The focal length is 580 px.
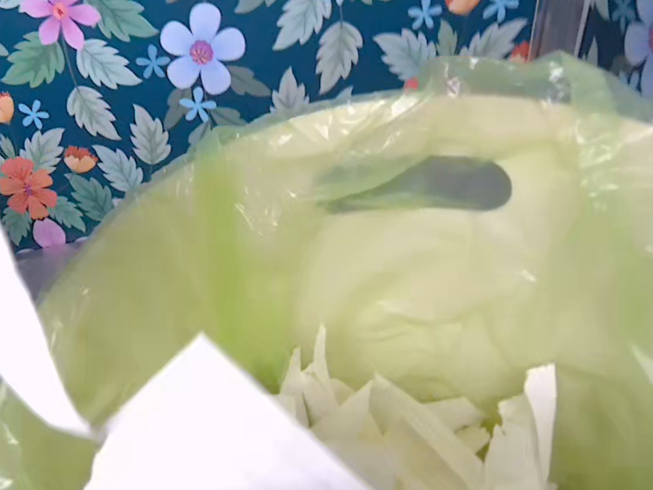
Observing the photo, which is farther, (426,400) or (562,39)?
(562,39)

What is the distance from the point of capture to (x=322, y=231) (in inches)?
11.52

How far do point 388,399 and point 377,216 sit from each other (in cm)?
10.7

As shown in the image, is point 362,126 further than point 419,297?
No

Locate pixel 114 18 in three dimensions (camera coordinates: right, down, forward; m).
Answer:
(-0.216, -0.214, 0.582)

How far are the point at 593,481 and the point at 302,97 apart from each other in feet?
1.50

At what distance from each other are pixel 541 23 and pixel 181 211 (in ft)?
1.59

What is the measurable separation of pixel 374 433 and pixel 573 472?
9.5 cm

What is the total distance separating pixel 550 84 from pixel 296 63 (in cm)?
43.2

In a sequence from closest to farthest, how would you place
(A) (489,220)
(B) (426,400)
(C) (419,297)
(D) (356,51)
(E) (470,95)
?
1. (E) (470,95)
2. (A) (489,220)
3. (C) (419,297)
4. (B) (426,400)
5. (D) (356,51)

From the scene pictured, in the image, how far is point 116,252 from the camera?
0.23 metres

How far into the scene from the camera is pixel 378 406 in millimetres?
332

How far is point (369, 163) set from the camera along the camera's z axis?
0.896ft

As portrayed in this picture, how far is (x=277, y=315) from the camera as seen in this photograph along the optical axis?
31.7cm

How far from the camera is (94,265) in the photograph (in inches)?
8.79

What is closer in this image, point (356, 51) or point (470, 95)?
point (470, 95)

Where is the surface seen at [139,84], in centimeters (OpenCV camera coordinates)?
(-20.5, -16.3, 62.7)

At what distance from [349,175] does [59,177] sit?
0.53 metres

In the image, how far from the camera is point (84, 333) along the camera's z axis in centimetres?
21.2

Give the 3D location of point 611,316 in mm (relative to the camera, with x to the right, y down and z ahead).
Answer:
(108, 28, 263)

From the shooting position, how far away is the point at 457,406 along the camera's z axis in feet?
1.14

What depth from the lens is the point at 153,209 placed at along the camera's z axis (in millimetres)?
250

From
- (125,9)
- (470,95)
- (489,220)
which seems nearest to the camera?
(470,95)
